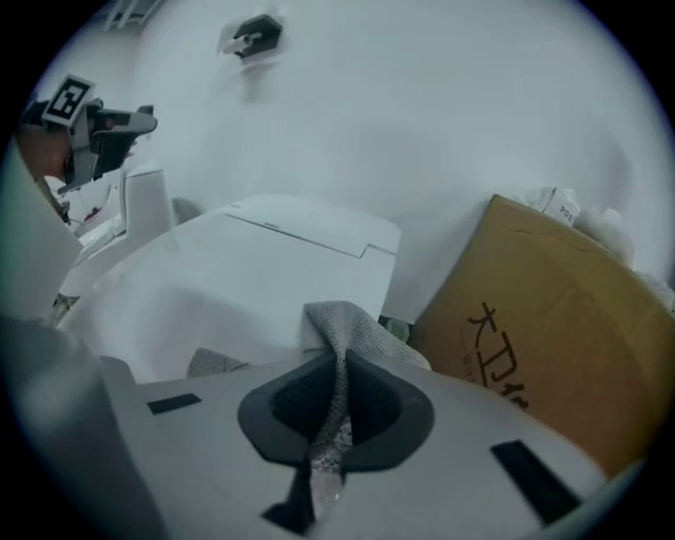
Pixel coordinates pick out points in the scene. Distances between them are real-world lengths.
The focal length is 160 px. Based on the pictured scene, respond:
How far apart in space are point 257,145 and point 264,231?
46.1 centimetres

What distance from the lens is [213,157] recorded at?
20.22 inches

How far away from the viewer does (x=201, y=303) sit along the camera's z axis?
13.1 centimetres

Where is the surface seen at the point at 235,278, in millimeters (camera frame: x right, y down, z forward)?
(-119, 10, 163)

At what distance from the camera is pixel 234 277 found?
0.539ft

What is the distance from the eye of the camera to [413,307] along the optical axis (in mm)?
608

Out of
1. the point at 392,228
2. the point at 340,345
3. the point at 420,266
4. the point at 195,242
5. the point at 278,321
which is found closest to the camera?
the point at 340,345

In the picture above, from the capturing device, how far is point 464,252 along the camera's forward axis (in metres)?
0.427

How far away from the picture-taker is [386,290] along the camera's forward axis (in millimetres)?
180

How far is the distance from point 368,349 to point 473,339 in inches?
12.44

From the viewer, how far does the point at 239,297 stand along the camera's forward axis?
14.5cm

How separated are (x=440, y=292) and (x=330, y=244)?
47.8cm

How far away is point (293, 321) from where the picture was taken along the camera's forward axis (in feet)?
0.447

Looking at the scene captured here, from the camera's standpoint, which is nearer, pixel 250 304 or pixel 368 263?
pixel 250 304

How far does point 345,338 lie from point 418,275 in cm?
51.0

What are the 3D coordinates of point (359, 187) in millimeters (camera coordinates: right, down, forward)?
(58, -248, 442)

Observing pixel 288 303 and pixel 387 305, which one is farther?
pixel 387 305

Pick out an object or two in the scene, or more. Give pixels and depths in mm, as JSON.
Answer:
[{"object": "toilet lid", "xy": [242, 284], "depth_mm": 159}, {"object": "cloth", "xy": [343, 336], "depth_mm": 106}]
